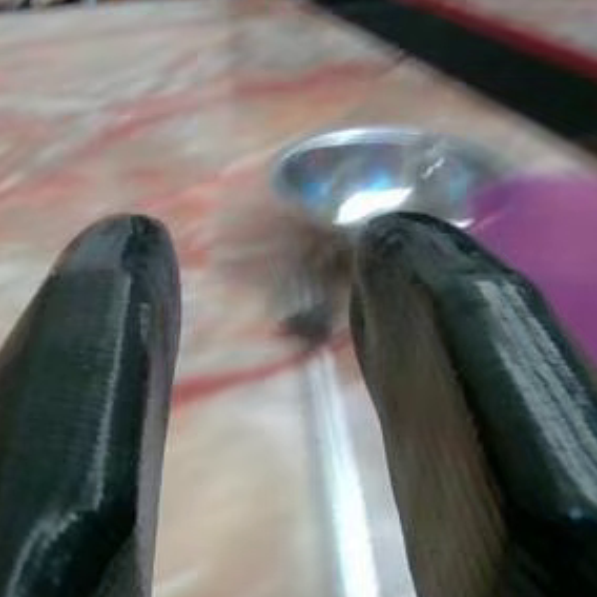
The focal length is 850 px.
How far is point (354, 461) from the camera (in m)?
0.29
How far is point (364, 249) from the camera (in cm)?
10.2
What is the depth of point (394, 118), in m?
0.60
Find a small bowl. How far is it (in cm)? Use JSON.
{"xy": [358, 173], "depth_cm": 44.5}
